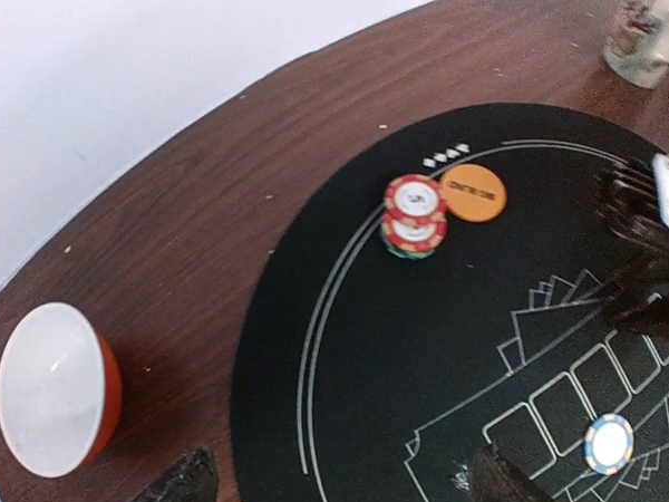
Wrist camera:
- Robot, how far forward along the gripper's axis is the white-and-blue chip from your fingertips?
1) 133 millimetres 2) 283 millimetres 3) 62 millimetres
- 3
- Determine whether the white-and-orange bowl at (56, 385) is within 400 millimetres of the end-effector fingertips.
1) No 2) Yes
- 2
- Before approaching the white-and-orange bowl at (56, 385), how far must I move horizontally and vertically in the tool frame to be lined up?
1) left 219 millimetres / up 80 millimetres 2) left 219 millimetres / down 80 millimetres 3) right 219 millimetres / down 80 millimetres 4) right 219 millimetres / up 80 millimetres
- 2
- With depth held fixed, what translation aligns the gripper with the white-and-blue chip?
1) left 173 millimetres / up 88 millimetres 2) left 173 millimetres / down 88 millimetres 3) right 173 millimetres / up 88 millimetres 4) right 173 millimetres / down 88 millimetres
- 4
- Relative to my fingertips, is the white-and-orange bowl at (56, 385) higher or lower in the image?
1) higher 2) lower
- 1
